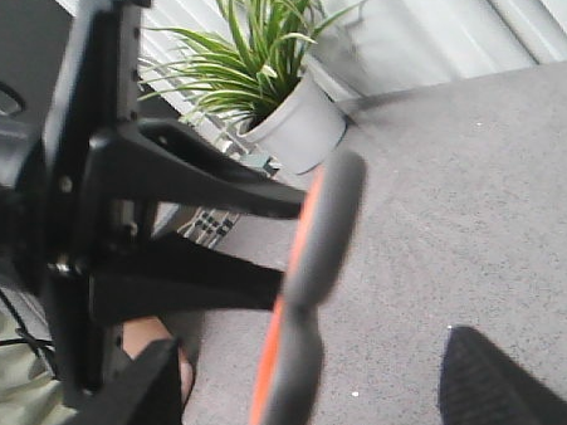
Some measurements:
<question>Straight-line distance, point x=343, y=184 to point x=91, y=421 in millimetres? A rough figure will do. Tell me briefly.</question>
<answer>Around 78 mm, point to point.</answer>
<question>Work out whether point x=318, y=42 or point x=91, y=421 is the more distant one. Tell me briefly.</question>
<answer>point x=318, y=42</answer>
<question>If you measured straight from point x=338, y=213 to point x=318, y=42 with a ruler, what would you get in millimetres? A rough figure will do. Tell me briefly.</question>
<answer>About 1028 mm, straight-line.</answer>
<question>what is distance of point x=458, y=49 to the camera
Give it in millimetres. A rough figure will do. Tell me briefly.</question>
<answer>Around 855 mm.</answer>
<question>Tell me: point x=376, y=297 or point x=343, y=184, which is nearer the camera? Answer in a sentence.</question>
<answer>The closer one is point x=343, y=184.</answer>
